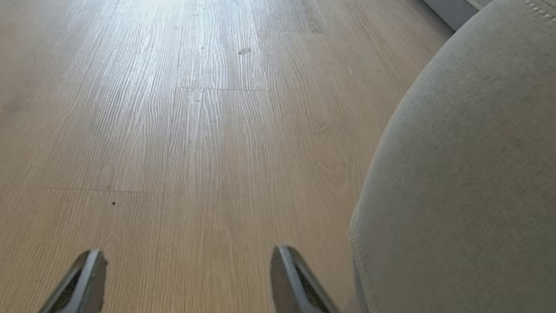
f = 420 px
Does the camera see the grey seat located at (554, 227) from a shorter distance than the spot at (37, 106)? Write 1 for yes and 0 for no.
1
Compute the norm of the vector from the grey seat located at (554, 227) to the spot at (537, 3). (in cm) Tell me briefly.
My estimate is 12.5 cm.
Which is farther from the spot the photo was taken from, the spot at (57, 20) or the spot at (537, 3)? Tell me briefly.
the spot at (57, 20)
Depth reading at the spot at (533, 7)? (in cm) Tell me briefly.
Around 25.5 cm.
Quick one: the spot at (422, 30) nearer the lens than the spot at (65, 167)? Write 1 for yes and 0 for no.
0
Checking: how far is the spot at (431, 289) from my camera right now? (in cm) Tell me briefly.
Estimated at 26.3 cm.
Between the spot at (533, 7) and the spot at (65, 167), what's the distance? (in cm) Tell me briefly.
roughly 55.3 cm
